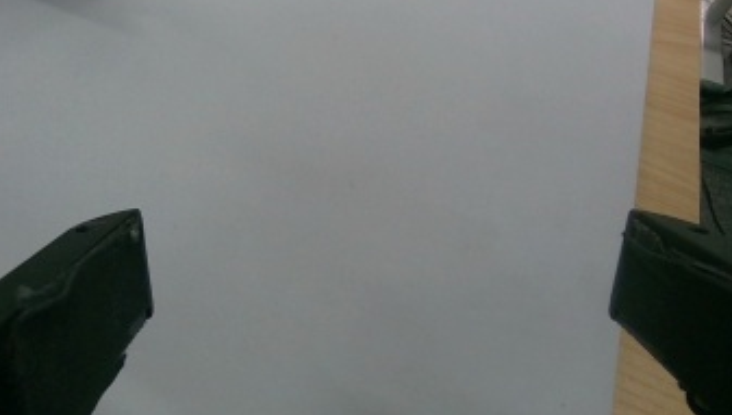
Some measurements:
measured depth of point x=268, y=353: 159 millimeters
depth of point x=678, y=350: 77 millimeters
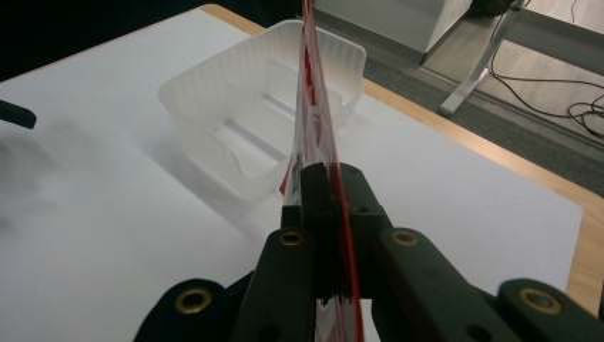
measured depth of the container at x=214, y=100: 390 millimeters
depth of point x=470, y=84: 1549 millimeters
